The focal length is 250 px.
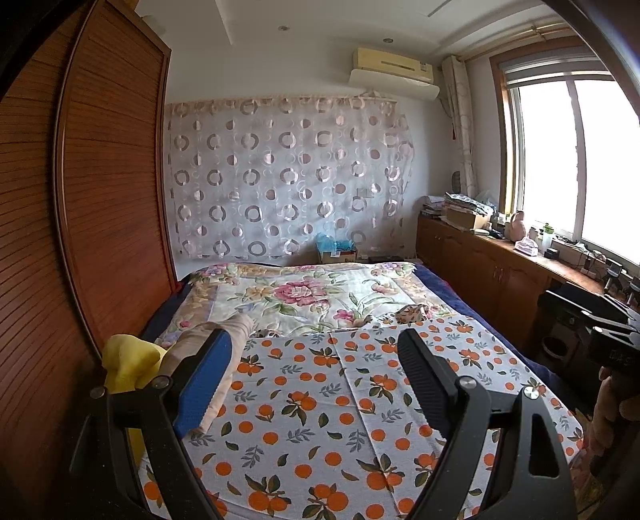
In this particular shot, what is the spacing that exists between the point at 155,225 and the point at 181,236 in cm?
102.8

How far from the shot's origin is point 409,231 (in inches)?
84.77

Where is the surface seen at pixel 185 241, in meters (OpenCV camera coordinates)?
(-1.115, -0.248, 1.941)

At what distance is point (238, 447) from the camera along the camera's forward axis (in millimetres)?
237

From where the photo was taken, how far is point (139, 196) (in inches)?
32.74

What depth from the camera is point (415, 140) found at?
1.88 metres

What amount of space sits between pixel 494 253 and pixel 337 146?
1.44 metres

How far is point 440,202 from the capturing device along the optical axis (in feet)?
6.10

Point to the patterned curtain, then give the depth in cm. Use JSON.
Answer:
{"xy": [287, 180], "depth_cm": 189.9}

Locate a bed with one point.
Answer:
(459, 311)

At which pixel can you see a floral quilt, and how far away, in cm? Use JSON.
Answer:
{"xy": [303, 292], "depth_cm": 117.0}

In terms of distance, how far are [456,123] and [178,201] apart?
2.50 metres

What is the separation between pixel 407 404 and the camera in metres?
0.30

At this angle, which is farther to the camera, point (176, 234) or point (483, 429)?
point (176, 234)

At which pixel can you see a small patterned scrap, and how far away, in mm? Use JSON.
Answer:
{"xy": [412, 312], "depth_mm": 926}

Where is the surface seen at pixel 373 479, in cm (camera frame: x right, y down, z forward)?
(6.7, 23.3, 19.8)

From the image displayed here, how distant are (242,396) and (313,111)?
2.04m

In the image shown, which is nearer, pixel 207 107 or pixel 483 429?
pixel 483 429

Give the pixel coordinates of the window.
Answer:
(580,160)

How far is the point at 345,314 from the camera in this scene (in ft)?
3.25

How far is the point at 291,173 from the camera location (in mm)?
1882

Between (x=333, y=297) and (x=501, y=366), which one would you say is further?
(x=333, y=297)
